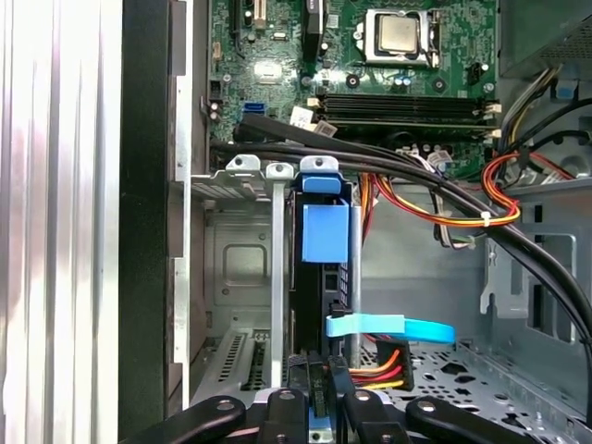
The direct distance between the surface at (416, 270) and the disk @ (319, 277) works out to 18.5 cm.
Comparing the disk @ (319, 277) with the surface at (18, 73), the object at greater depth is the surface at (18, 73).
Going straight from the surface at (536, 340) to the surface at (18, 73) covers 46.9 cm.
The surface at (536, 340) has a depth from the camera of 26.0 cm.
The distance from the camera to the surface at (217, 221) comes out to 31.5 cm.
